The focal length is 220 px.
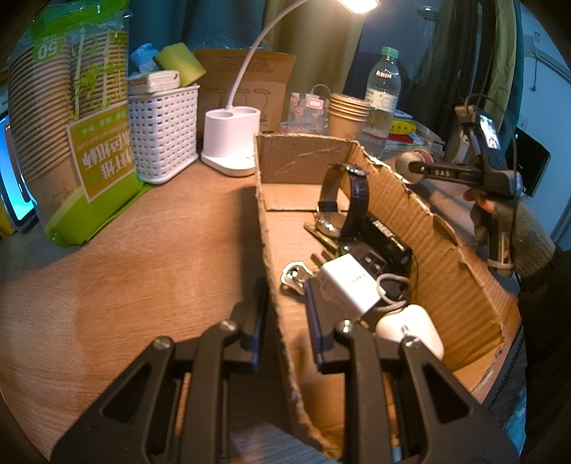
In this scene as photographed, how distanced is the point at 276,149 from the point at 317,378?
22.3 cm

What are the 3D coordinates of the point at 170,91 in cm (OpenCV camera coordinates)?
(-12.5, -15.3, 18.3)

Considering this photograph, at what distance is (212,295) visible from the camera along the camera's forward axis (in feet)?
0.49

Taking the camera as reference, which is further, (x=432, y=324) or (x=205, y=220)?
(x=205, y=220)

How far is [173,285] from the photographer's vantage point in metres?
0.15

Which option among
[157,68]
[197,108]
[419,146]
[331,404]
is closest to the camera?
[331,404]

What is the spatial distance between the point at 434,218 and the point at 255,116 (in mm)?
267

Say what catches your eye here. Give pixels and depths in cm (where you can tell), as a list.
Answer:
- open cardboard box [266,221]
- green cup pack [71,143]
- black watch [353,200]: 17.3 cm
- white charger [348,286]: 13.1 cm
- white case [410,328]: 11.2 cm
- white basket [164,132]: 20.7 cm

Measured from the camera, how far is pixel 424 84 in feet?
3.13

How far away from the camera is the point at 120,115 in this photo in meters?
0.15

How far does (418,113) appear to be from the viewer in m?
1.01

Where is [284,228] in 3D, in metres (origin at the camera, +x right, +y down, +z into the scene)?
(0.001, -0.001, 0.207)

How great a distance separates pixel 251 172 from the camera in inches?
10.74

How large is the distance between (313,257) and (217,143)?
0.667 ft

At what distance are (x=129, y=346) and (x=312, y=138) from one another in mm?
265

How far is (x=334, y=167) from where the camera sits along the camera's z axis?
19.2 cm

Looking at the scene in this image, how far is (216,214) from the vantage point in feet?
0.70

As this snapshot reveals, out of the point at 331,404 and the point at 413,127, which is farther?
the point at 413,127
